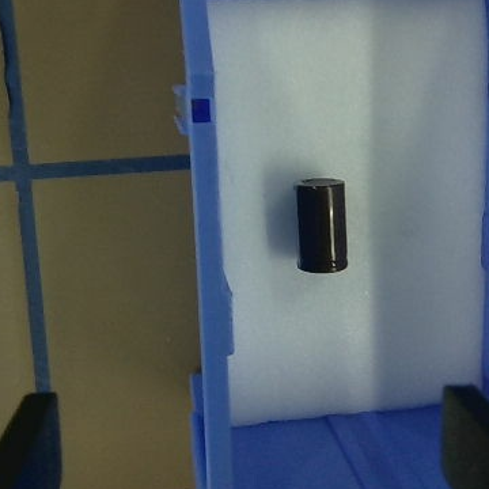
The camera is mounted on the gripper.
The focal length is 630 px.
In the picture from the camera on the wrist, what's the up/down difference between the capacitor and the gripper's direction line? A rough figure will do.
22 mm up
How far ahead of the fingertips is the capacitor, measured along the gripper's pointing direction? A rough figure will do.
Roughly 219 mm
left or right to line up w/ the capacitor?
Right
